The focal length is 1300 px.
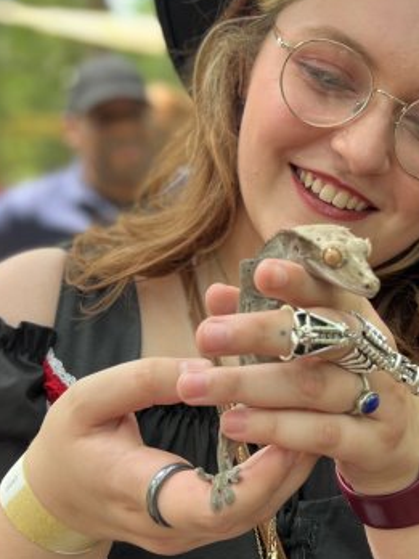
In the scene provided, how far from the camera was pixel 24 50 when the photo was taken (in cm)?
2245

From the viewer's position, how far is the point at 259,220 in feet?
5.84

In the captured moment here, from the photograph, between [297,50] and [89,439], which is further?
[297,50]

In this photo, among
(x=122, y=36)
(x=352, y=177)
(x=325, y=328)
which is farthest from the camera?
(x=122, y=36)

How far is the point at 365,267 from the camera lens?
1.31 meters

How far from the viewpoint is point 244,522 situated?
137 cm

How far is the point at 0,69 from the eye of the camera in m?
23.5

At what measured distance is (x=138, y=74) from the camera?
6.20 m

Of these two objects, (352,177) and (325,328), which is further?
(352,177)

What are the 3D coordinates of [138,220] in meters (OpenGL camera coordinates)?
(-0.11, 0.09, -2.07)

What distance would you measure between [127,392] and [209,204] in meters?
0.62

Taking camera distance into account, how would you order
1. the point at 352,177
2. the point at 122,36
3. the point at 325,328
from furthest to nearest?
the point at 122,36 > the point at 352,177 > the point at 325,328

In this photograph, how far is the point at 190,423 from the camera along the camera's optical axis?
5.84 feet

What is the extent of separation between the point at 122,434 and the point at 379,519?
0.99 ft

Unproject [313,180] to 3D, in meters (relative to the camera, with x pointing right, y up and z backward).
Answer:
(0.14, 0.13, -1.72)

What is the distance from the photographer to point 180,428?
1777mm

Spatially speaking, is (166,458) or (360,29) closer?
(166,458)

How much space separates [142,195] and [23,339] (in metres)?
0.61

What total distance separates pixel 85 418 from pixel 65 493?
3.4 inches

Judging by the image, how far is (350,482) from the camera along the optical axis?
1.44 metres

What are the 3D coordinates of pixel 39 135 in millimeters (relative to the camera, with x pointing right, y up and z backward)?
(-3285, 2781, -25251)

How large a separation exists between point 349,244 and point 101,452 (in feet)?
1.15
